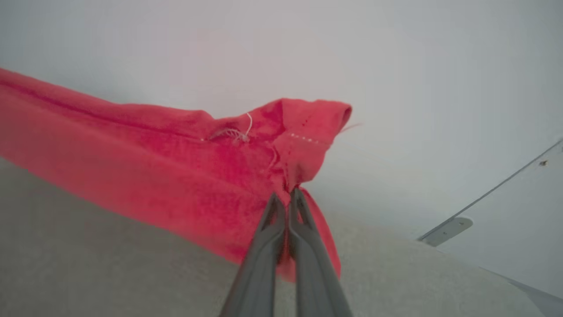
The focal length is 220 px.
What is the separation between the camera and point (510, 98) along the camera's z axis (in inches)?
10.64

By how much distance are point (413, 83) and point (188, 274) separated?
363 mm

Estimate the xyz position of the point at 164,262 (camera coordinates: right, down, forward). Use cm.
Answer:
(-12.4, 11.3, 22.7)

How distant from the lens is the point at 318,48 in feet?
0.939

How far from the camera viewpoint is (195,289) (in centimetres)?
21.5

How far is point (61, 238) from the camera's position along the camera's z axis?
8.81 inches

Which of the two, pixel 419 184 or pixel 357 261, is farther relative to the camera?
pixel 419 184

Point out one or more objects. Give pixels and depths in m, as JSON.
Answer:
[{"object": "small grey plate", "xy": [446, 230], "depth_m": 0.453}]

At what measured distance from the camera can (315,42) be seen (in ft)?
0.924

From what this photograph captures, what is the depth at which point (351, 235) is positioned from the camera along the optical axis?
298 mm

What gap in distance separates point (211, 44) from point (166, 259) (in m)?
0.295

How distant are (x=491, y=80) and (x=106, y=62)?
2.015ft

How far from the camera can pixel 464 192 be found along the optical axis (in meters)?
0.395

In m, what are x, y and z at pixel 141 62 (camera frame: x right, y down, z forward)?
(-0.247, -0.167, 0.375)

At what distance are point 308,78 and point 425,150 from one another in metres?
0.235

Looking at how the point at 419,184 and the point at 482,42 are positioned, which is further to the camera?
the point at 419,184

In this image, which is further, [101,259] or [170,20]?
[170,20]

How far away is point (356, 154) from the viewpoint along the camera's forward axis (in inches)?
15.94
